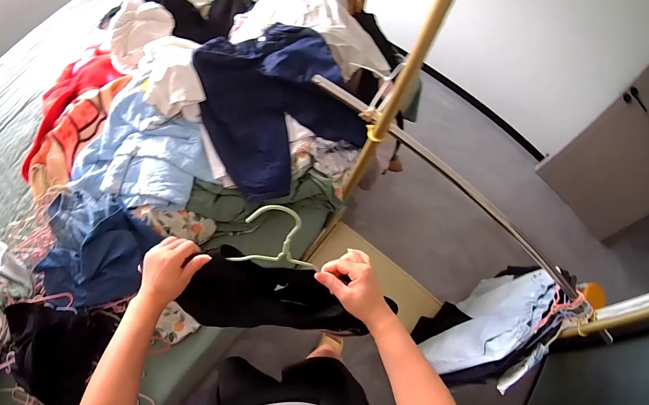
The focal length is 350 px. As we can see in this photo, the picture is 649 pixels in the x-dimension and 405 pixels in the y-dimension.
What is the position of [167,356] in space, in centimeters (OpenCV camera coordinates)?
(-39.9, 40.9, 78.1)

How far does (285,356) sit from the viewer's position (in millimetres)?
1817

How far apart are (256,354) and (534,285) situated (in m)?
1.556

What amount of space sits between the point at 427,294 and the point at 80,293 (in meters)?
1.298

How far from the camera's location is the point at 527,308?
0.869 metres

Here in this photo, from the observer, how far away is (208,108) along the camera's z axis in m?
0.914

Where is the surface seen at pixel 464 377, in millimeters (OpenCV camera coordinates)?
(425, 481, 846)

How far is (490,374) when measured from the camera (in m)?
0.810

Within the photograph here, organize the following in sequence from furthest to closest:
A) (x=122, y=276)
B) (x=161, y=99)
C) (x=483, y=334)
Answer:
(x=483, y=334), (x=161, y=99), (x=122, y=276)

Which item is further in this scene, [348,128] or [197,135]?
[348,128]

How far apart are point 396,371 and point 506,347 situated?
1.827ft

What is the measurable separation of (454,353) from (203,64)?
1.129 metres

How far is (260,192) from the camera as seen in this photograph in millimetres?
915

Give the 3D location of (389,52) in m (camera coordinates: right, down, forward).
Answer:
(0.242, -0.512, 1.107)

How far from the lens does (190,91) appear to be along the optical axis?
2.871 feet

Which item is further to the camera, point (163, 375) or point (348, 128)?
point (348, 128)

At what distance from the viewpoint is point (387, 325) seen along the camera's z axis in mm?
454

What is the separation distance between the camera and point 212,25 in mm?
1079

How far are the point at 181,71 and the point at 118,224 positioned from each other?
45.7 centimetres

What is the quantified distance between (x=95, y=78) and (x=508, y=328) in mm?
1530

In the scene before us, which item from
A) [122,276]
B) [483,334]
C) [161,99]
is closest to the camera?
[122,276]

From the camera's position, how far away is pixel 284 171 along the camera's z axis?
0.953 m

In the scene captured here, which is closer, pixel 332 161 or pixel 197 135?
pixel 197 135
